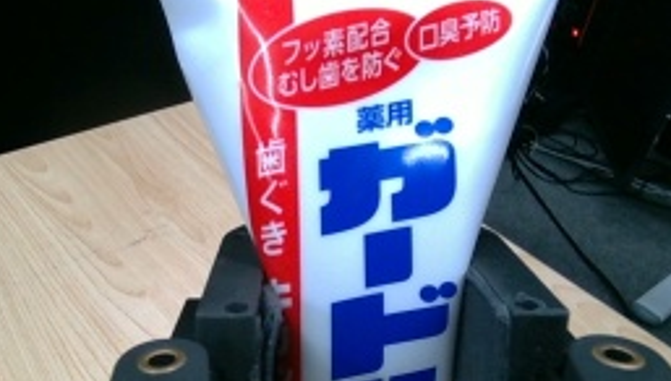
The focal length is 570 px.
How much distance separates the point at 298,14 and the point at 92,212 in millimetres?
384

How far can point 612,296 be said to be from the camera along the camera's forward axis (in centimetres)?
136.4

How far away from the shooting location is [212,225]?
412mm

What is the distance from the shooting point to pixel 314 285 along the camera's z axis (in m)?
0.08

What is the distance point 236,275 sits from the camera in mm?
81

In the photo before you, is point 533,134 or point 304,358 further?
point 533,134

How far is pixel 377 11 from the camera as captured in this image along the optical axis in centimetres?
6.9

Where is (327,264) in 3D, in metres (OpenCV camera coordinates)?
(-0.001, 0.011, 0.080)

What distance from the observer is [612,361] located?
0.07 meters

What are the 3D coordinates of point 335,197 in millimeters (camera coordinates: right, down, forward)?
(0, 1, 77)

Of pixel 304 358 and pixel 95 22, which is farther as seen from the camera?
pixel 95 22

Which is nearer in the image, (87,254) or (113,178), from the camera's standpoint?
(87,254)

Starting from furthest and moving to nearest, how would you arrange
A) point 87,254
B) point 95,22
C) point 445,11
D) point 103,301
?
point 95,22
point 87,254
point 103,301
point 445,11

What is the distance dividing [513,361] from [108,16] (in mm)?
1161

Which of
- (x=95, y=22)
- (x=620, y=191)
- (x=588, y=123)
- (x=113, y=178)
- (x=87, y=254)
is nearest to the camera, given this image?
(x=87, y=254)

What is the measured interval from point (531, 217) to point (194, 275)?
138.0 centimetres

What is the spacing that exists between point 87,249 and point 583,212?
1515 millimetres

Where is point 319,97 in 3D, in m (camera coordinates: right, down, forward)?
(-0.002, -0.012, 0.072)

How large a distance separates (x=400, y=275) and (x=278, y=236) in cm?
1.9

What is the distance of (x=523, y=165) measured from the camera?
179.7 centimetres

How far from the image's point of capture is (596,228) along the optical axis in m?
1.57

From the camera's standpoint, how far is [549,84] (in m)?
1.84

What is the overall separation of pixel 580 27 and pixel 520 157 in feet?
1.44
